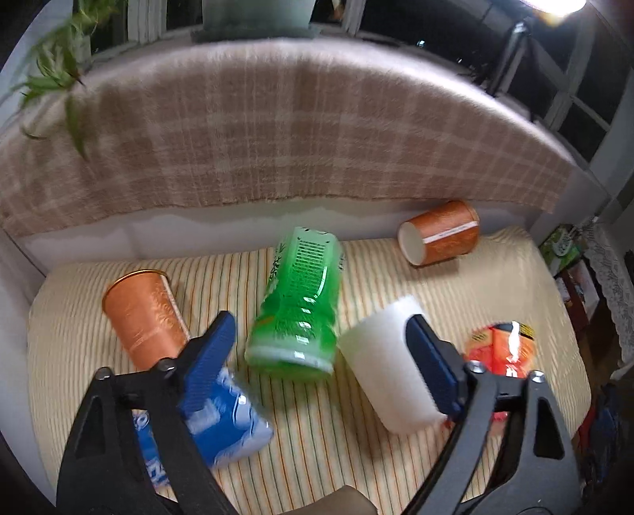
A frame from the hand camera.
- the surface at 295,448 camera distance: 145 mm.
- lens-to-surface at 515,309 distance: 247 mm.
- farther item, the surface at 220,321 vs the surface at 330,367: The surface at 330,367.
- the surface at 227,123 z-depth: 144 mm.
